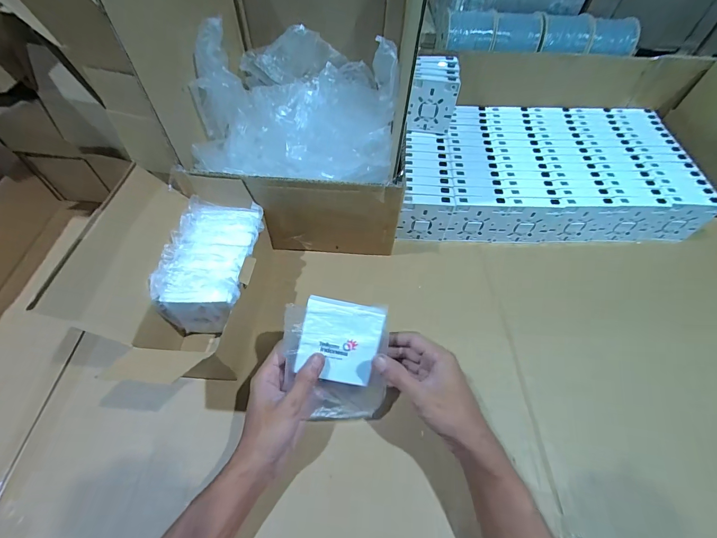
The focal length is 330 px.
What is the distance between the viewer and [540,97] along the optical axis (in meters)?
0.651

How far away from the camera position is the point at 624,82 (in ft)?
2.057

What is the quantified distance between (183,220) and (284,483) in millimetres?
342

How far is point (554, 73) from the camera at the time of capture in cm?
61.8

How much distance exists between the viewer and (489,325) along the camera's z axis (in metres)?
0.480

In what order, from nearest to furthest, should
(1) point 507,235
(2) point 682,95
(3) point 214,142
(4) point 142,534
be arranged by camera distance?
(4) point 142,534 → (3) point 214,142 → (1) point 507,235 → (2) point 682,95

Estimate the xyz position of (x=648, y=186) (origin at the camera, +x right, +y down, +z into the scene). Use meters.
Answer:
(0.477, -0.136, 0.536)

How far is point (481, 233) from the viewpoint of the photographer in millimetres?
554

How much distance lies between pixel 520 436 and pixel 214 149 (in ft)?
1.860

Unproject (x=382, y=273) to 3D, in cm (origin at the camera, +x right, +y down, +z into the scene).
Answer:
(3.7, 0.7, 50.9)

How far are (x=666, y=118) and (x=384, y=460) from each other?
0.872m

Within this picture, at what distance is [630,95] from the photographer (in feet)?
2.148

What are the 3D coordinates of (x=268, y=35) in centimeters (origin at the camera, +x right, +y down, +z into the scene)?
(-15.0, -39.2, 54.6)

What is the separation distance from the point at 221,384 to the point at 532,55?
2.471 feet

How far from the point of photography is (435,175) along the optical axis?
1.768ft

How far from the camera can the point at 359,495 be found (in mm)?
347

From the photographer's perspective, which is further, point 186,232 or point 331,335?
point 186,232

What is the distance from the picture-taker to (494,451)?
0.303 metres

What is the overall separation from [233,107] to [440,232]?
371 mm

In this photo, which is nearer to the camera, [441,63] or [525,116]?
[441,63]

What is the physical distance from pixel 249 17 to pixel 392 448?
0.663 metres

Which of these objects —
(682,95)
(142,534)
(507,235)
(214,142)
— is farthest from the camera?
(682,95)

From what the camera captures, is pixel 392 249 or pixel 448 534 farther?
pixel 392 249
